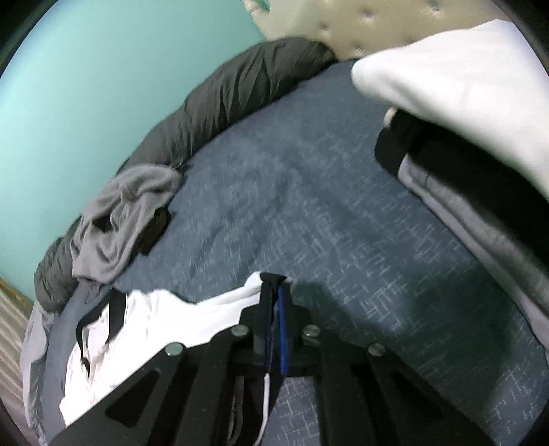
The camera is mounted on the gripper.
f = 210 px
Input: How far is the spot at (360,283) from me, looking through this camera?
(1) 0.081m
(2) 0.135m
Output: 2
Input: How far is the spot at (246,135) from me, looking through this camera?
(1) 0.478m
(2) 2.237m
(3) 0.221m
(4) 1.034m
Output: 1
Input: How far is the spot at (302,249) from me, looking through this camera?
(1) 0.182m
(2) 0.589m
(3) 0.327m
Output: 1
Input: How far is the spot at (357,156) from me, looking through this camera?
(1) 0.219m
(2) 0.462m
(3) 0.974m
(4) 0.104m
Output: 1
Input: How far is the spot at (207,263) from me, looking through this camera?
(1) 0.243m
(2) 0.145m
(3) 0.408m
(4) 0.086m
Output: 1
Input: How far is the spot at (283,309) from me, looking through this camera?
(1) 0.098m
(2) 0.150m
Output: 1
